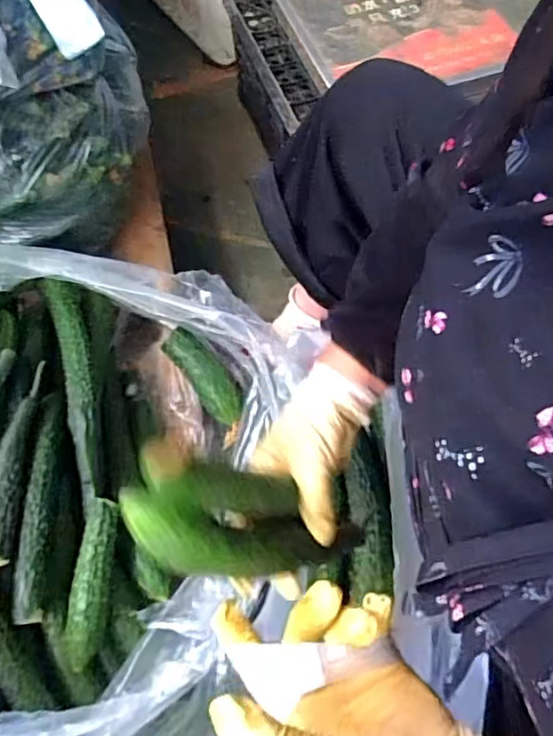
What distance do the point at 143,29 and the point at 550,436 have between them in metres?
1.451

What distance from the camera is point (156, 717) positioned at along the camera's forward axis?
52.5 cm

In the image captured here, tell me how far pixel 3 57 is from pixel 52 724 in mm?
608

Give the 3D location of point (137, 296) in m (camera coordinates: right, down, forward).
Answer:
(-0.155, -0.088, 0.633)

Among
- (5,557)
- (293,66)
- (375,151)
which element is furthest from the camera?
(293,66)

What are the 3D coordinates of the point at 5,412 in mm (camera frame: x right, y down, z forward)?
(-290, 37, 639)

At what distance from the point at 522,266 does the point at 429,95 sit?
1.141ft

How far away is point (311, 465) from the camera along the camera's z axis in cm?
44.9

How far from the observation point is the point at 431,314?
0.239 m

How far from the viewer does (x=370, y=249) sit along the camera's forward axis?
0.452 metres

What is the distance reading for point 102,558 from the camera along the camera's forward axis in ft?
1.899

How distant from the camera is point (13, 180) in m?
0.664

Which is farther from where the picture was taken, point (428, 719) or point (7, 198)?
point (7, 198)

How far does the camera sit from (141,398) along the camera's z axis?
2.419ft

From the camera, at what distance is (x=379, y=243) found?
1.454 feet

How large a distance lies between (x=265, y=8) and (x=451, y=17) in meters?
0.364

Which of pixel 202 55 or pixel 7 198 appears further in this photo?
pixel 202 55

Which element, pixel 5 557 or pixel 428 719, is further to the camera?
pixel 5 557

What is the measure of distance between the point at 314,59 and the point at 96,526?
64.1 cm

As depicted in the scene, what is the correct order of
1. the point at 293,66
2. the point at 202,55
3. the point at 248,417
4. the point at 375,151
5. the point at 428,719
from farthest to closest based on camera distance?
the point at 202,55 → the point at 293,66 → the point at 248,417 → the point at 375,151 → the point at 428,719

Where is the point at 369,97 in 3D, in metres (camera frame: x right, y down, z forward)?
(0.092, -0.267, 0.502)

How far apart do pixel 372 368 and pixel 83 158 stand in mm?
485

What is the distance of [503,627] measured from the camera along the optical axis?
231 mm
